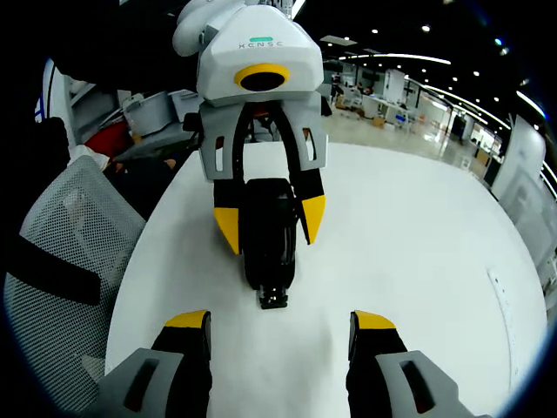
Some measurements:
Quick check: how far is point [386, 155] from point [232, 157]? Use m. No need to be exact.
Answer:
About 0.47m
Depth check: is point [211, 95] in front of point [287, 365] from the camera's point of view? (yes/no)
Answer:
Yes
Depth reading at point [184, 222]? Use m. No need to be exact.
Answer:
About 0.24m
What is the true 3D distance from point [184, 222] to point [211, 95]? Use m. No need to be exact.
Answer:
About 0.20m
